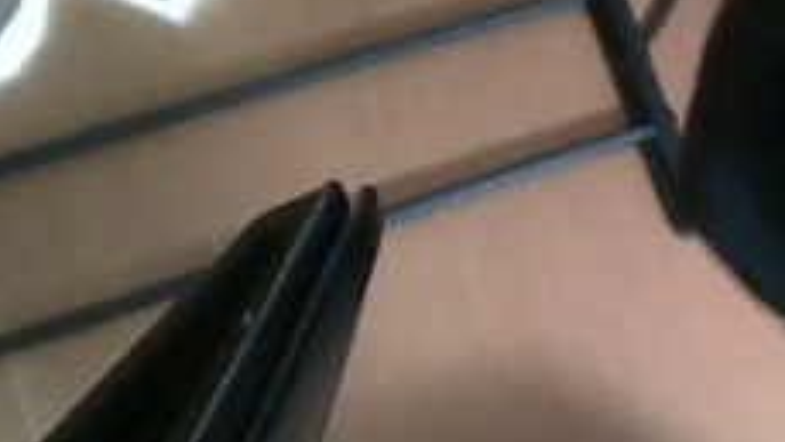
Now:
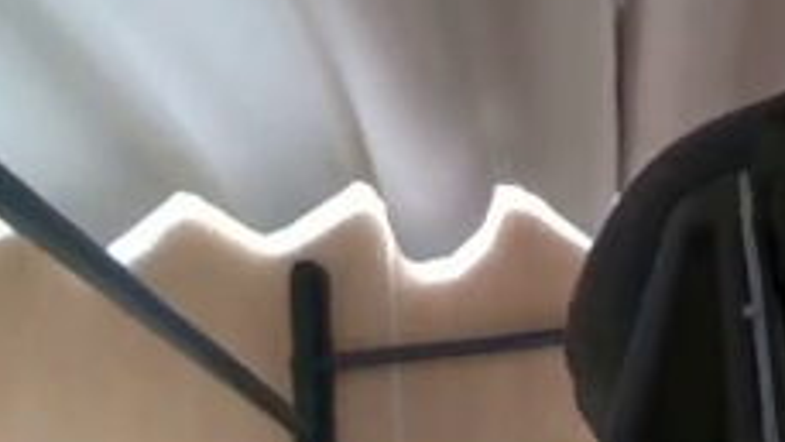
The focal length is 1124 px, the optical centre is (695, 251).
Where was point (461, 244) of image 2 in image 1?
out of view
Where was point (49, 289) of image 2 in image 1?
out of view
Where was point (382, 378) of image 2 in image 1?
out of view
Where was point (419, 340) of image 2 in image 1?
out of view
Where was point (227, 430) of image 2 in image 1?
out of view
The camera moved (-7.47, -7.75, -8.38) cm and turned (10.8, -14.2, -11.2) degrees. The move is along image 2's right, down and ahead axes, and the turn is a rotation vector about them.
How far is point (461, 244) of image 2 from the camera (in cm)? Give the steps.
Match in image 1: out of view, so can't triangulate
Depth ~ 127.1 cm
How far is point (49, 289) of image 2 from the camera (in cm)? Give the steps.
Match in image 1: out of view, so can't triangulate
Depth ~ 125.4 cm
